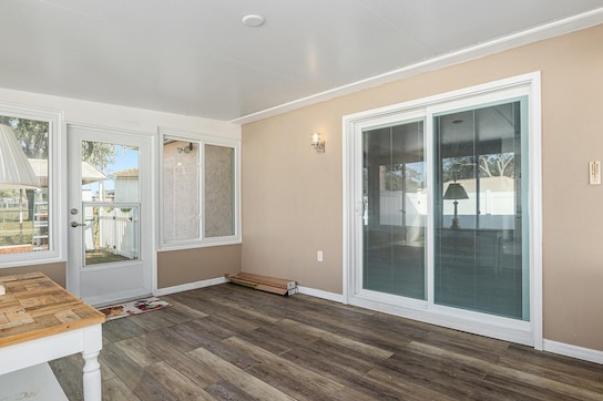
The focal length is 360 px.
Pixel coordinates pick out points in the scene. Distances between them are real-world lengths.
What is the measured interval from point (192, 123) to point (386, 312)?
3560 mm

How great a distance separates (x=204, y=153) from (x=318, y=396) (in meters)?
3.84

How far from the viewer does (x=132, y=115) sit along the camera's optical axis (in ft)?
14.9

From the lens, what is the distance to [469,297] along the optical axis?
3109mm

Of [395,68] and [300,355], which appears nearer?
[300,355]

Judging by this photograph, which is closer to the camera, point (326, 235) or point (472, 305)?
point (472, 305)

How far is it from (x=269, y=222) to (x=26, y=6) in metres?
3.34

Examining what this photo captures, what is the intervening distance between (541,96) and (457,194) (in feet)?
3.27

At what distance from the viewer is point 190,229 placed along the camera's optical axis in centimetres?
505

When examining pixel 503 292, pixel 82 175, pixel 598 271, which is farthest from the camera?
pixel 82 175

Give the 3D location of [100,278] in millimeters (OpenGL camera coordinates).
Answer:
(-2357, -921, -4288)

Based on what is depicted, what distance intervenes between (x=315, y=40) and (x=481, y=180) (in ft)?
5.96

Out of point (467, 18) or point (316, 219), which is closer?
point (467, 18)

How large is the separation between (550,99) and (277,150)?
3144 millimetres

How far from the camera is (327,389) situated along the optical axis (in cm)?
222

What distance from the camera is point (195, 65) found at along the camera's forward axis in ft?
10.6

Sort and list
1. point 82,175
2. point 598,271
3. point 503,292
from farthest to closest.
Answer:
point 82,175
point 503,292
point 598,271

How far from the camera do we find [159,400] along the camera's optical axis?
7.05 feet

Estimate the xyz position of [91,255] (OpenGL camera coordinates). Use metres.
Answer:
(-2.43, -0.64, -4.25)

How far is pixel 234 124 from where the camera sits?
5437 millimetres

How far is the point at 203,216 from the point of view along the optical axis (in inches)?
202

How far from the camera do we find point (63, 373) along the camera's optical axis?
2513mm

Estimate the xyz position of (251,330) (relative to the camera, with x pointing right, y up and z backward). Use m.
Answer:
(-0.46, -1.19, -3.27)
